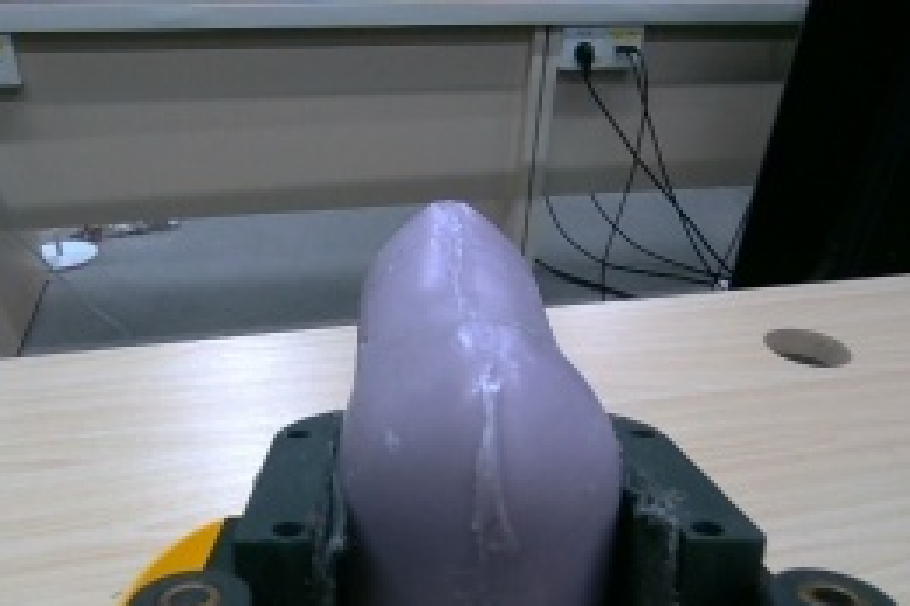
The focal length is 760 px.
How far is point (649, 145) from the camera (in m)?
1.808
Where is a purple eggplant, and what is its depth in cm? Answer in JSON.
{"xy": [477, 474], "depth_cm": 7.3}
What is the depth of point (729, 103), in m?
1.776
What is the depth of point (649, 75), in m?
1.715
